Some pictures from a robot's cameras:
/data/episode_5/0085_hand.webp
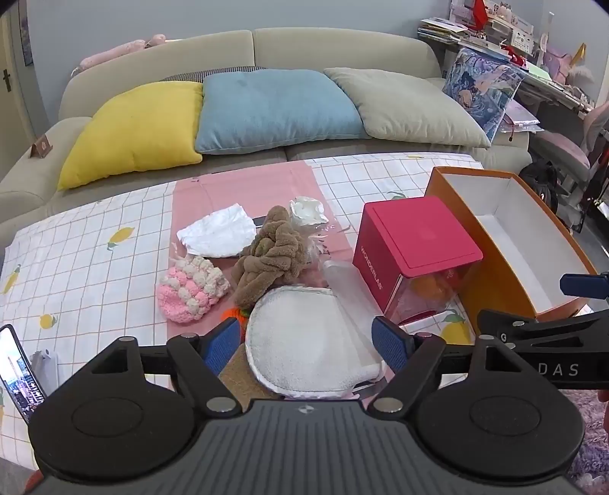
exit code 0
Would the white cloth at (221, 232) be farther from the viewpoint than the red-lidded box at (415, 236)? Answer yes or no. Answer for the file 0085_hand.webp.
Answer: Yes
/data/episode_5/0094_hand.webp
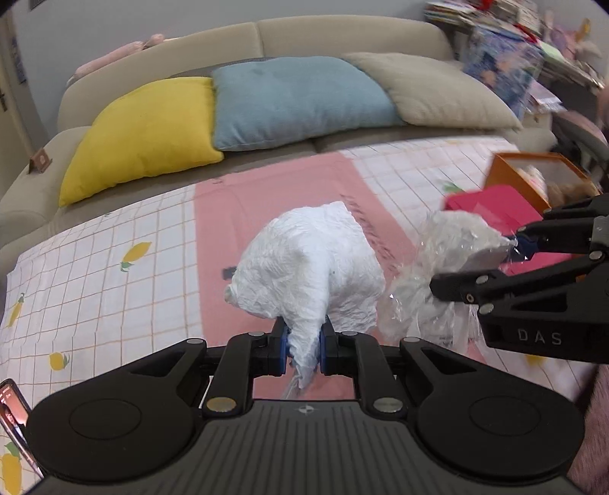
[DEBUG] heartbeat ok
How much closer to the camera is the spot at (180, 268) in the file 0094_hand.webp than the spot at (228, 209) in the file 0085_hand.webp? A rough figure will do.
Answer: 10 cm
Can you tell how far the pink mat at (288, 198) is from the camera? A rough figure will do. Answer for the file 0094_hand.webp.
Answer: 45 cm
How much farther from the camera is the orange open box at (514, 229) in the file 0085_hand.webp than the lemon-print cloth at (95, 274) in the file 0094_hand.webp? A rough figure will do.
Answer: 9 cm
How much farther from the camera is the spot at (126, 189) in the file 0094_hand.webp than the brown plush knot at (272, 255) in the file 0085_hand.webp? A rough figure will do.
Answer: 22 cm
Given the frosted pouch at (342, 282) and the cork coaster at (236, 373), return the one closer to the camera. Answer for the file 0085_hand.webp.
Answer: The cork coaster
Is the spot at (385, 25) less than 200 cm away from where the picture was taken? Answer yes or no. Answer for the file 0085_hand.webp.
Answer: Yes
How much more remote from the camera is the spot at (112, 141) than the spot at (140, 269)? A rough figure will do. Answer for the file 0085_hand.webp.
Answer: 13 cm
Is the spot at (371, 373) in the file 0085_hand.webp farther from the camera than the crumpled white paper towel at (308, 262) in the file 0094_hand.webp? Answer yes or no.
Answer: Yes
